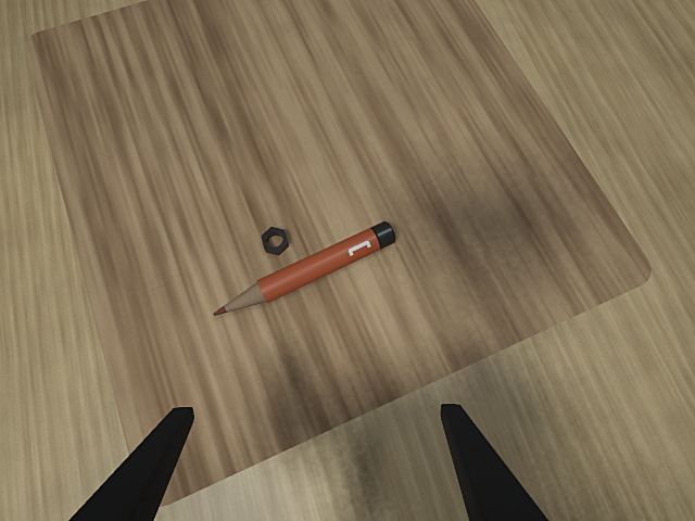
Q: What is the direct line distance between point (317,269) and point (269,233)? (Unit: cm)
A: 3.5
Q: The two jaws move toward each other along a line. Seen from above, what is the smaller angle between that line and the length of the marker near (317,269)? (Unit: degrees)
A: 26
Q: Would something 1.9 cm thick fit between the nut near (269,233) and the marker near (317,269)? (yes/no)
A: No.
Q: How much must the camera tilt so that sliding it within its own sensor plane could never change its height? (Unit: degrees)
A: 17
